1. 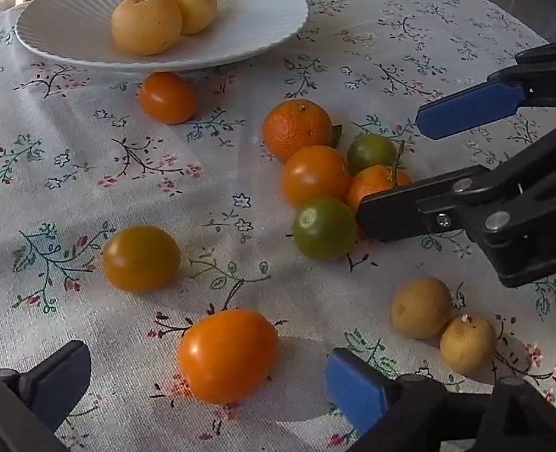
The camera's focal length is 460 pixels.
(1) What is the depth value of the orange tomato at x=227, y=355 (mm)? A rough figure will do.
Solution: 149 millimetres
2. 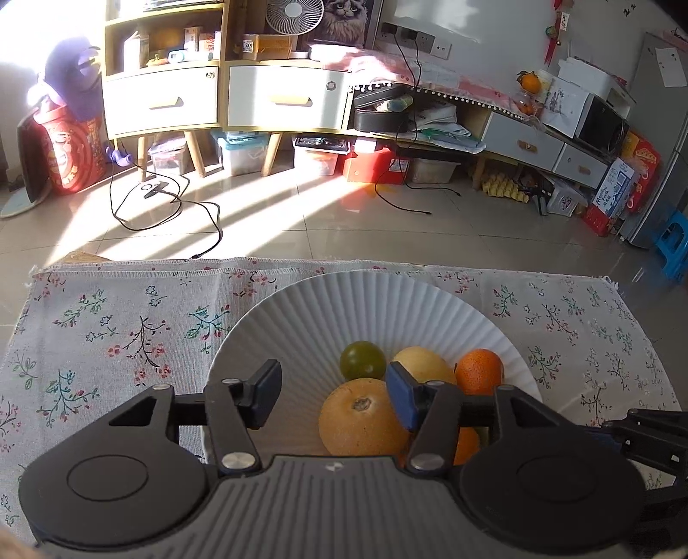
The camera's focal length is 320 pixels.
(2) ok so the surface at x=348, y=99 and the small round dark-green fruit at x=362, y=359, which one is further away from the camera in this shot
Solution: The surface at x=348, y=99
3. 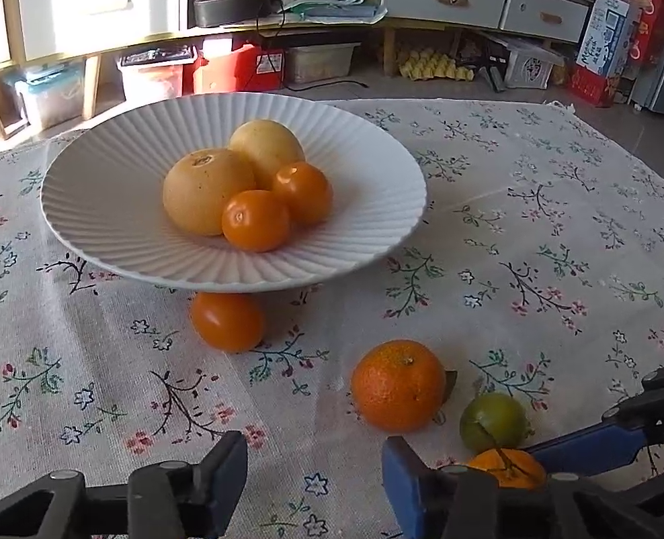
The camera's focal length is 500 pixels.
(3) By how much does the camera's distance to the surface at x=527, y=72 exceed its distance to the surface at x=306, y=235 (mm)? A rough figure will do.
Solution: 1341 millimetres
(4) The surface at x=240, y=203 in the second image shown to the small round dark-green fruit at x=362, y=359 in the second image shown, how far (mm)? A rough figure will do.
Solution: 852 millimetres
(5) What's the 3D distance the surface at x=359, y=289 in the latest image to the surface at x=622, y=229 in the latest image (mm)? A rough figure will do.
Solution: 245 millimetres
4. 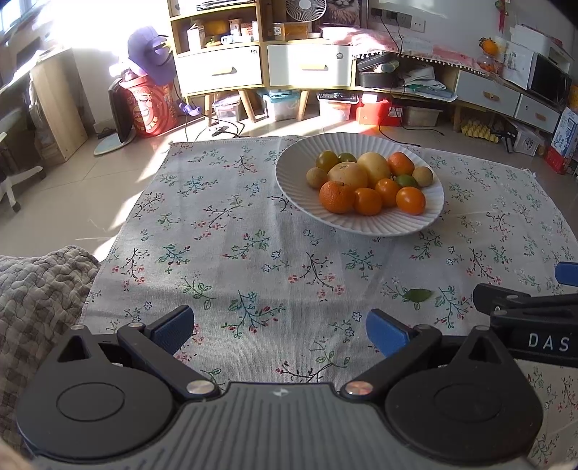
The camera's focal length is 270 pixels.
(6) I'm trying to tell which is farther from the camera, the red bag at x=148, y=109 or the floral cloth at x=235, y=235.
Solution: The red bag
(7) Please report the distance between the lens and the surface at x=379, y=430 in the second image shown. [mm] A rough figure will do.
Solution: 151 millimetres
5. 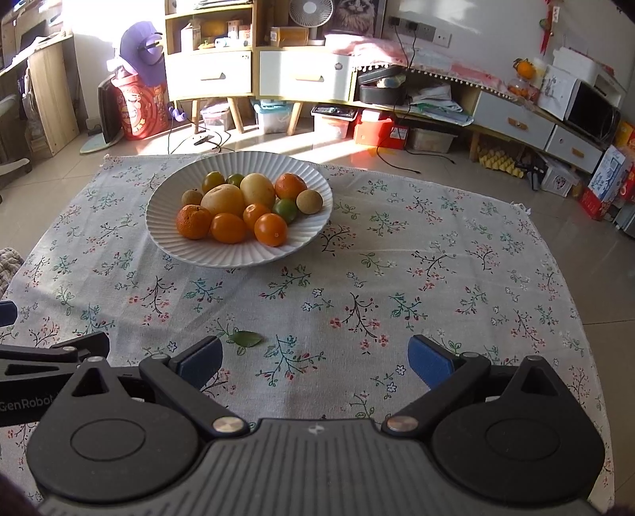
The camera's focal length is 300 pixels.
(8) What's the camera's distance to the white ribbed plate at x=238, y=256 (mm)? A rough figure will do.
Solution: 268 millimetres
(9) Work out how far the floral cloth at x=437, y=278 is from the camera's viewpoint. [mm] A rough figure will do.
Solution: 308 millimetres
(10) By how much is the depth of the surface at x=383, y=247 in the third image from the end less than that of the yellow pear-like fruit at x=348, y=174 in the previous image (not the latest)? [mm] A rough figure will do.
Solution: 74 millimetres
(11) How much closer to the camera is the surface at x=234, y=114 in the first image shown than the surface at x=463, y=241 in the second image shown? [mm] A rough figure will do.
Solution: 693 millimetres
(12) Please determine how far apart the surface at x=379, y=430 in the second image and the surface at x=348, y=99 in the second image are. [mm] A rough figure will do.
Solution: 979 millimetres
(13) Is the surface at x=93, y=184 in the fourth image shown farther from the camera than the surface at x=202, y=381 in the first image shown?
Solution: Yep
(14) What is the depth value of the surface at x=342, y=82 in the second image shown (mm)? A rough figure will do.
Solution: 814 millimetres
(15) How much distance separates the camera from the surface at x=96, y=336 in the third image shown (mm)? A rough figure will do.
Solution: 209 millimetres
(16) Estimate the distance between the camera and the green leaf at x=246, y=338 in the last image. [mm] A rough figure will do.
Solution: 246 millimetres
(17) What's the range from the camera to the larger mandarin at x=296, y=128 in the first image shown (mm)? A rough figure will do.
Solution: 235 millimetres
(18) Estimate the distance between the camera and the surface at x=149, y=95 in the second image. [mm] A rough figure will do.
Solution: 693 millimetres
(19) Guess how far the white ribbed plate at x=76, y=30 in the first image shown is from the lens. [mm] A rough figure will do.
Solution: 294 millimetres
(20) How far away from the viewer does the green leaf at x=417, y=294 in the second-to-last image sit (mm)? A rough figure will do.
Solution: 241 millimetres
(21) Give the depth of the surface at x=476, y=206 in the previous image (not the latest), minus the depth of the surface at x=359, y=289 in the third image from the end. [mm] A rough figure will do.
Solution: 67 millimetres
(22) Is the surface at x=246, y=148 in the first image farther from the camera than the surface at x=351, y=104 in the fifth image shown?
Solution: Nope
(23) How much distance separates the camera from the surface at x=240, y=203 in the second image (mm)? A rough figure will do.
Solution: 918 millimetres
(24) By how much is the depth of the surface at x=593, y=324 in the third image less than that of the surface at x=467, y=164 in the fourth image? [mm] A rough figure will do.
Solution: 131 millimetres
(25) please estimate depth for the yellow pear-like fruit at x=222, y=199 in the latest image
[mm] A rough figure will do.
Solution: 300 millimetres
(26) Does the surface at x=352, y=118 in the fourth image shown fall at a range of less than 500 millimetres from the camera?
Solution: Nope
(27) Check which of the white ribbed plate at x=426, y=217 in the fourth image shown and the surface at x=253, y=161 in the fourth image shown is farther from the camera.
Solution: The surface at x=253, y=161 in the fourth image shown
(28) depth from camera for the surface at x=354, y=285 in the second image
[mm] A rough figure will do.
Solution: 231 millimetres
